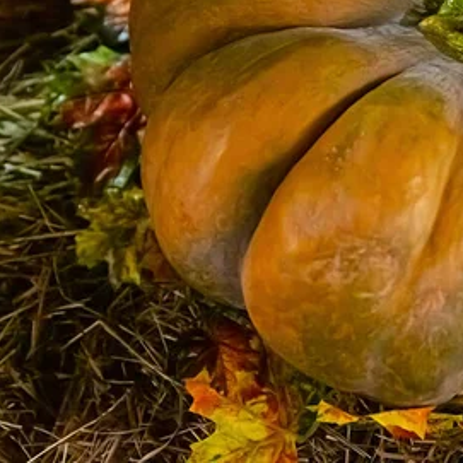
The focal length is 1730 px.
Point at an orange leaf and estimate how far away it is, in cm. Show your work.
Location: (405, 422)
Endpoints: (371, 419), (427, 424)
Size in the image = √((427 - 371)² + (424 - 419)²) = 56 px
Real size ≈ 3.0 cm
Depth = focal length × real size / size in the image = 1730 × 3.0 / 56 = 92.7 cm
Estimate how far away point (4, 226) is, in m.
1.089
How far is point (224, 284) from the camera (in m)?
0.910
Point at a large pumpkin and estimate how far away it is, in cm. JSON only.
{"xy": [455, 103], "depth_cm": 86.3}
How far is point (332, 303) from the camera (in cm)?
84.2
